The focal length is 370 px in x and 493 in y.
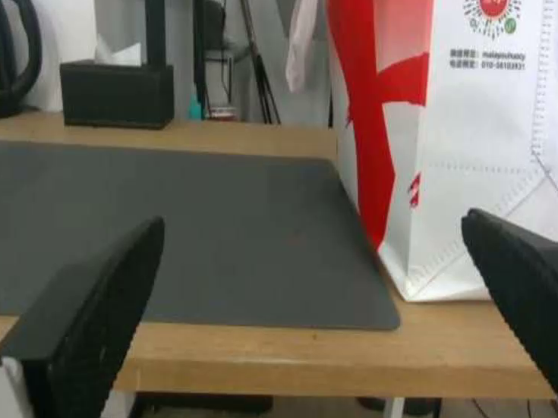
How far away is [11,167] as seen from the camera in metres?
0.545

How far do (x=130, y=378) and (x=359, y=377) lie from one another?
15.7 cm

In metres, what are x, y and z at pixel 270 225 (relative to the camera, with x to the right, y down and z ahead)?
(-0.010, 0.014, 0.432)

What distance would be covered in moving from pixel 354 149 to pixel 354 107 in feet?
0.107

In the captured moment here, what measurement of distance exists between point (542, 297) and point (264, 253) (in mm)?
300

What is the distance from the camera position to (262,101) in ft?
9.189

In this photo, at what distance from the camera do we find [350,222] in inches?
17.74

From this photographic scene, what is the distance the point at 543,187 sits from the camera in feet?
0.948

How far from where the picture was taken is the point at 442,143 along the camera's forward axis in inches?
11.36

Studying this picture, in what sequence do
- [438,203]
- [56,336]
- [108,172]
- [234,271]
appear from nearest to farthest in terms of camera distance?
[56,336] → [438,203] → [234,271] → [108,172]

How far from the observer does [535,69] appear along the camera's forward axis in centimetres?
27.1

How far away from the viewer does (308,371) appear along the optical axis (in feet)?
0.859

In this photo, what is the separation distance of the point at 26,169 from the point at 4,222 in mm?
162

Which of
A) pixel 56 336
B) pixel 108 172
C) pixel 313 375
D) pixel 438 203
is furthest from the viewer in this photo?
pixel 108 172

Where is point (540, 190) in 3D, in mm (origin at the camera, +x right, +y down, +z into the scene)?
(206, -11, 290)

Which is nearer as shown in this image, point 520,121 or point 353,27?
point 520,121

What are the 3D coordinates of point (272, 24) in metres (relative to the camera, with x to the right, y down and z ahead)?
(-0.053, -1.056, 2.808)

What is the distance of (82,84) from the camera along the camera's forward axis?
74.8 cm

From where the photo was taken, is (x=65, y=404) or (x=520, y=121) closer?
(x=65, y=404)

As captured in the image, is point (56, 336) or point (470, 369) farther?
point (470, 369)

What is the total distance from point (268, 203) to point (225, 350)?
23.8cm

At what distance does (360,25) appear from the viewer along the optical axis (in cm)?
31.8

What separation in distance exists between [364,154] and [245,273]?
0.137m
